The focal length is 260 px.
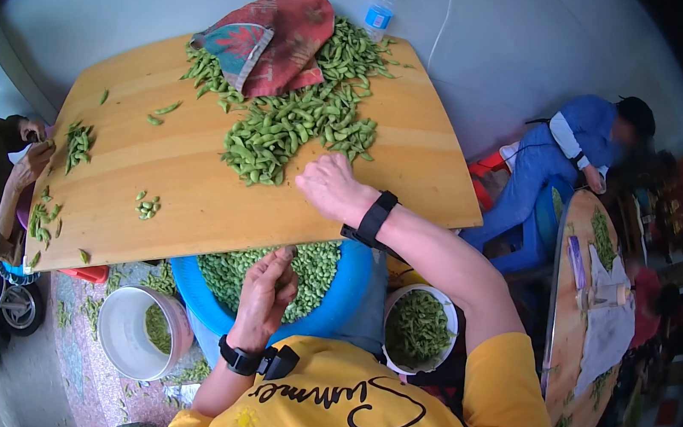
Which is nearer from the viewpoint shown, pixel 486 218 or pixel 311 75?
pixel 311 75

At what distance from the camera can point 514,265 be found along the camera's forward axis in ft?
3.312

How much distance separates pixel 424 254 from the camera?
276mm

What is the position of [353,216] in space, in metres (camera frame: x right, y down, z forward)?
(0.014, 0.003, 0.307)

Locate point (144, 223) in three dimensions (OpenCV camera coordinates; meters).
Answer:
(-0.309, 0.006, 0.328)

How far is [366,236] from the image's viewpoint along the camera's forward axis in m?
0.304

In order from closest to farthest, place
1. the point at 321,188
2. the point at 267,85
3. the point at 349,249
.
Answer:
1. the point at 321,188
2. the point at 267,85
3. the point at 349,249

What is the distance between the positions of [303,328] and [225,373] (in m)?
0.250

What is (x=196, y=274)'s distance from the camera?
0.504m

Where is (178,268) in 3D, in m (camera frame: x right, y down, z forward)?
(-0.324, 0.103, 0.441)

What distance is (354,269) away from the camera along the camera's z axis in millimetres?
571

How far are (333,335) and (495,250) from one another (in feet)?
4.714

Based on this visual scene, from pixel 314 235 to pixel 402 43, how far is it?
63.3cm

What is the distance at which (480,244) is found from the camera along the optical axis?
4.011ft

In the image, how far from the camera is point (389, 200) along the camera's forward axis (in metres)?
0.310

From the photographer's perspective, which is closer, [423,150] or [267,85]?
[267,85]

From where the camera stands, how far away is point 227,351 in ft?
0.896

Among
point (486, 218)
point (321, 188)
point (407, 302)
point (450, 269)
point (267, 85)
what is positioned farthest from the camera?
point (486, 218)

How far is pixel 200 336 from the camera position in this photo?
47.4cm

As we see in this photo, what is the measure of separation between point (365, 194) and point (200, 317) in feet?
1.258

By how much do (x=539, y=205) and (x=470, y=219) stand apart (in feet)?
2.399

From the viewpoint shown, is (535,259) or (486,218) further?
(486,218)

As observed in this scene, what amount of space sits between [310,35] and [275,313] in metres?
0.528
